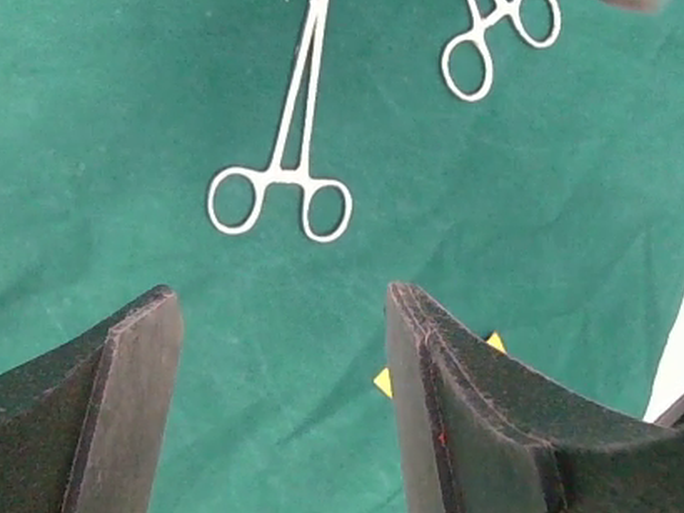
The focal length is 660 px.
The camera's distance to the surface at x=242, y=84 comes out to 9.5 inches.
The segment joining the surface at x=452, y=234 and the surface at x=681, y=363 has a length of 7.4 inches.
In camera coordinates, the surface at x=45, y=470 has a depth of 2.9 inches.
Measured point to point, the surface at x=241, y=490 and the surface at x=45, y=470 are 8.8 inches apart.
Of the surface at x=14, y=400 and the surface at x=452, y=234, the one in front from the camera's view is the surface at x=14, y=400.
